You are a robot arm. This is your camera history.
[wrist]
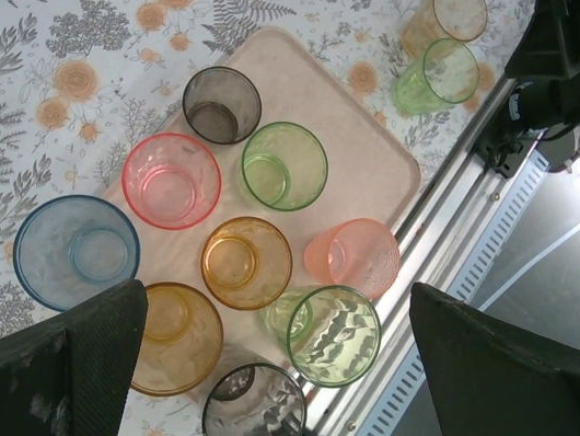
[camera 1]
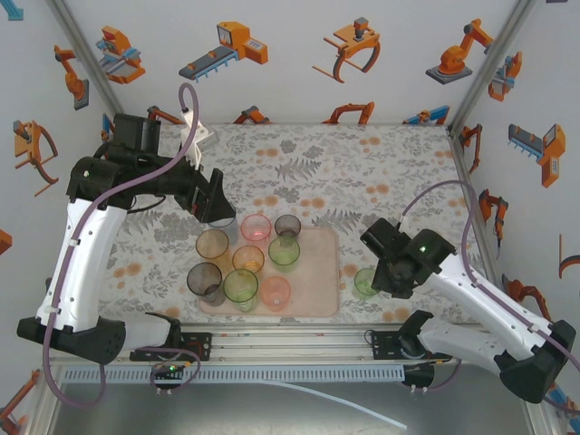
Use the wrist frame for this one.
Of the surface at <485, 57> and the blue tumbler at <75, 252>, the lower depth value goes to the blue tumbler at <75, 252>.
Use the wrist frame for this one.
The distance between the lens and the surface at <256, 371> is 0.438 m.
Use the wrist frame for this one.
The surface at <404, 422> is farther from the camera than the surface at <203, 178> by 0.093 m.
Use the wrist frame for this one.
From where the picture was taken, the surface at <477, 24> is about 0.505 m away.
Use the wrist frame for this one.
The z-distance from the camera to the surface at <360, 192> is 0.519 m.
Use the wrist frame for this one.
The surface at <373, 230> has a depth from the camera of 0.411 m.
